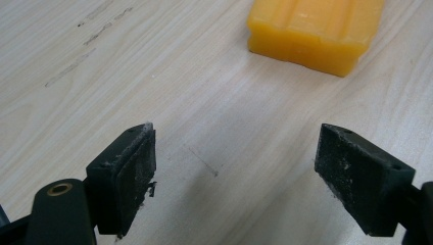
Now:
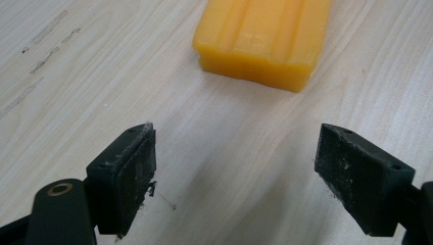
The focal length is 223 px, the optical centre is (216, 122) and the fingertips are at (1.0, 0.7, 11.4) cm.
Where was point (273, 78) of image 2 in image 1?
[321, 60]
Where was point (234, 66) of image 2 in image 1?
[283, 46]
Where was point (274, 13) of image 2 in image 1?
out of view
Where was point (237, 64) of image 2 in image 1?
[287, 44]
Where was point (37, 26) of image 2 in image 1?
[93, 3]
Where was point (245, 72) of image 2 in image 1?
[293, 54]
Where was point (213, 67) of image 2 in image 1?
[261, 48]
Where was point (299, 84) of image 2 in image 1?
[347, 67]
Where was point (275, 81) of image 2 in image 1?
[322, 63]
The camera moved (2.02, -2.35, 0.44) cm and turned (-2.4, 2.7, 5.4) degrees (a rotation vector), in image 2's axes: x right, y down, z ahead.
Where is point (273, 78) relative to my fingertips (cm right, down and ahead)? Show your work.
Match in image 1: (321, 60)
Lens distortion: small
Without the rotation = (321, 60) rotated by (2.4, -2.7, -5.4) degrees = (303, 42)
Parallax in y = 42 - 78 = -36 px
Pixels from centre = 42 - 122 = -80 px
Depth = (focal length × move down - pixels from centre × move ahead) / parallax = (223 × (-2.35) - (-80) × 0.44) / (-36) = (-524.05 - (-35.2)) / (-36) = -488.85 / (-36) = 13.6 cm
Right of the camera = (x - centre x) × depth / focal length = (273 - 216) × 13.6 / 223 = 3.5 cm
Down from the camera = (y - centre y) × depth / focal length = (78 - 122) × 13.6 / 223 = -2.7 cm
Offset = (right, down, depth) - fingertips = (3.5, -2.7, 13.6) - (1.0, 0.7, 11.4) = (2.5, -3.4, 2.2) cm
If I closed now, would that point be between the fingertips? no
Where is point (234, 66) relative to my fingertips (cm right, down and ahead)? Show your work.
Match in image 1: (283, 46)
Lens distortion: small
Without the rotation = (283, 46) rotated by (2.4, -2.7, -5.4) degrees = (265, 31)
Parallax in y = 31 - 66 = -35 px
Pixels from centre = 31 - 122 = -91 px
Depth = (focal length × move down - pixels from centre × move ahead) / parallax = (223 × (-2.35) - (-91) × 0.44) / (-35) = (-524.05 - (-40.04)) / (-35) = -484.01 / (-35) = 13.8 cm
Right of the camera = (x - centre x) × depth / focal length = (234 - 216) × 13.8 / 223 = 1.1 cm
Down from the camera = (y - centre y) × depth / focal length = (66 - 122) × 13.8 / 223 = -3.5 cm
Offset = (right, down, depth) - fingertips = (1.1, -3.5, 13.8) - (1.0, 0.7, 11.4) = (0.1, -4.2, 2.4) cm
If I closed now, would that point be between the fingertips? no
